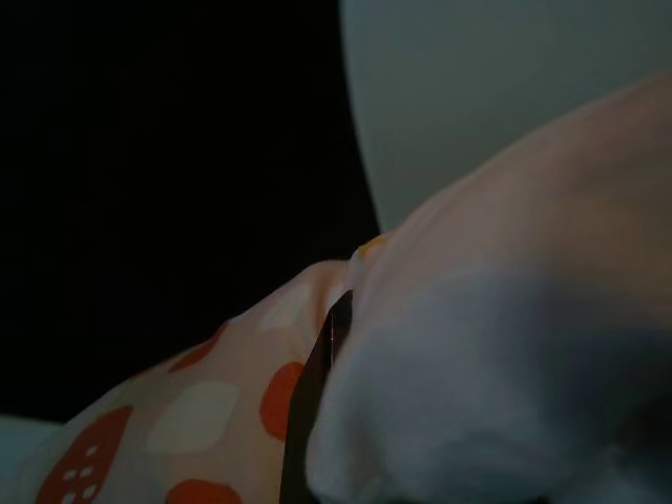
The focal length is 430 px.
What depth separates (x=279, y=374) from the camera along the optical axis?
0.331 ft

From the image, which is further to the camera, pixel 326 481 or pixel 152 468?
pixel 152 468

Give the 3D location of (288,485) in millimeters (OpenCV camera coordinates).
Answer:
(-7, 35, 63)

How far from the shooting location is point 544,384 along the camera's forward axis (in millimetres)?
61

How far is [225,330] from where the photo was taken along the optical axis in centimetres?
13.1

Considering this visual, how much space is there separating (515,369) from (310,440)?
32 mm

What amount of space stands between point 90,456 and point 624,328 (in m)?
0.117

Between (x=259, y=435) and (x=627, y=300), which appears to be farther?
(x=259, y=435)

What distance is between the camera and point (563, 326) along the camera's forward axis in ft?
0.211

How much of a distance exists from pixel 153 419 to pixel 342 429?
0.198 feet

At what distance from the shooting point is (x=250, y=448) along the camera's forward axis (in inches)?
3.39

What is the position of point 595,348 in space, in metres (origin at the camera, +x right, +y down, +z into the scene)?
(0.038, 0.015, 0.062)

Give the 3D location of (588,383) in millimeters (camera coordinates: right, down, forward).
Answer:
(36, 19, 60)

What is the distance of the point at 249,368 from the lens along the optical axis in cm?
10.5

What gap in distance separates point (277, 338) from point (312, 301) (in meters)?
0.016

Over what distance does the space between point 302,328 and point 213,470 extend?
4.1 centimetres

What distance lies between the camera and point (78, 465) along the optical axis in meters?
0.104

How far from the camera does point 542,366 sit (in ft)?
0.203

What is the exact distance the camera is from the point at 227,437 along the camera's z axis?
0.293ft

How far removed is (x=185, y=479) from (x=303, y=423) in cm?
3.4

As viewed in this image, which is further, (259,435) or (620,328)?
(259,435)
